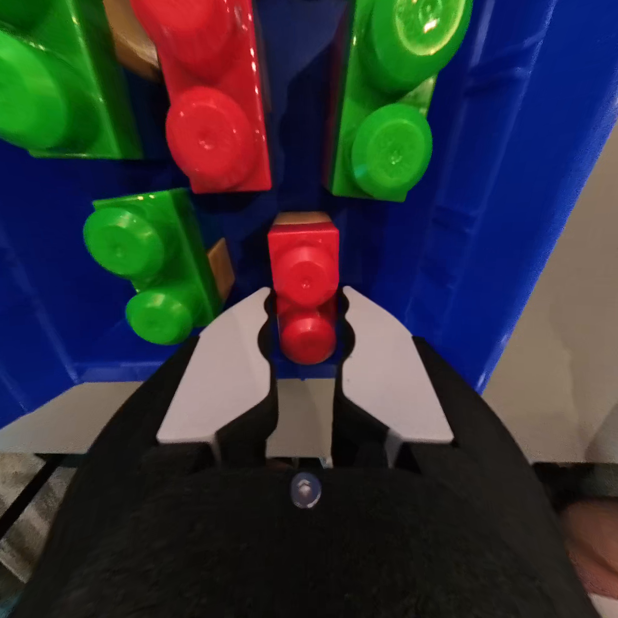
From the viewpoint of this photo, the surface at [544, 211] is 7.5 centimetres away.
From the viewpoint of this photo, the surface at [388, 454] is 6.4 centimetres away.
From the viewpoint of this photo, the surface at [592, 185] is 16.7 centimetres away.
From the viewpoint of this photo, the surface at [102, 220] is 9.0 centimetres away.
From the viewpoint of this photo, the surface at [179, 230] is 11.0 centimetres away.
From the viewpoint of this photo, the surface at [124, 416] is 6.6 centimetres away.
